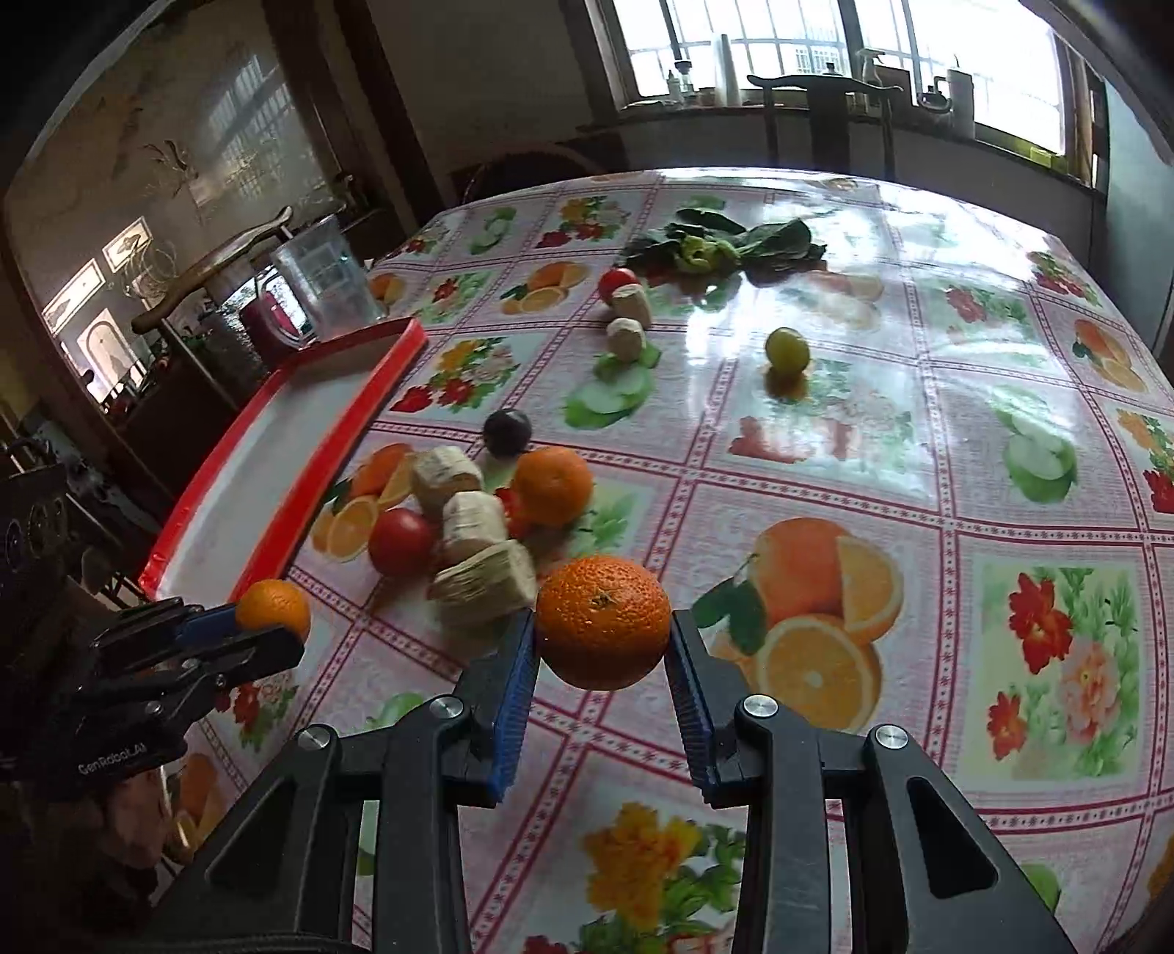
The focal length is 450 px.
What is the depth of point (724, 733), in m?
0.074
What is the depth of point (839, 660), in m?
0.138
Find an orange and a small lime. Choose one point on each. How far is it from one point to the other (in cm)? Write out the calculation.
Orange: at (601, 614), depth ≈ 10.3 cm
Small lime: at (789, 352), depth ≈ 22.2 cm
Offset across the image ≈ 15.0 cm
Depth offset = 22.2 − 10.3 = 11.9 cm
Distance = √(offset across the image² + depth offset²) = √(15.0² + 11.9²) = 19.1 cm
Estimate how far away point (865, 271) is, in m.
0.271
